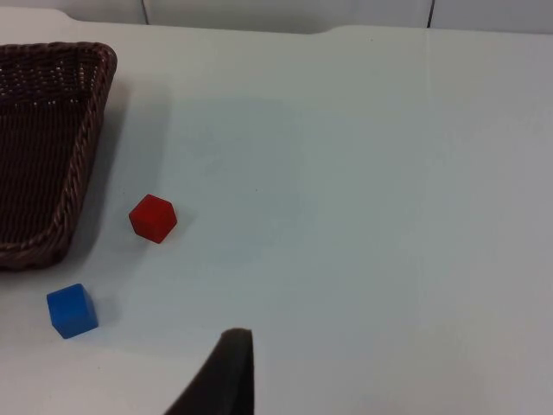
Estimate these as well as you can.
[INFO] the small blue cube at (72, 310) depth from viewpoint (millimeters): 416
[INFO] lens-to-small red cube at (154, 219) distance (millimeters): 479
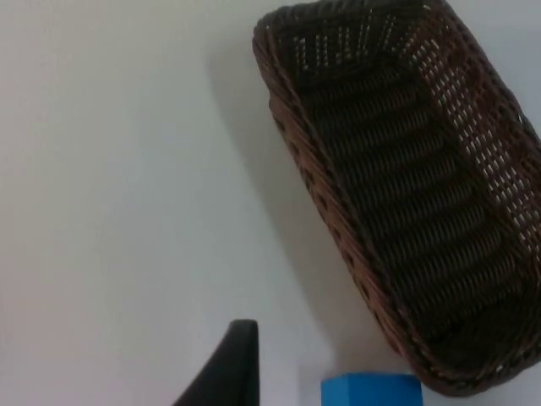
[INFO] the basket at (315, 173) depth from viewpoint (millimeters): 372
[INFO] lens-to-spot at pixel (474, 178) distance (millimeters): 449
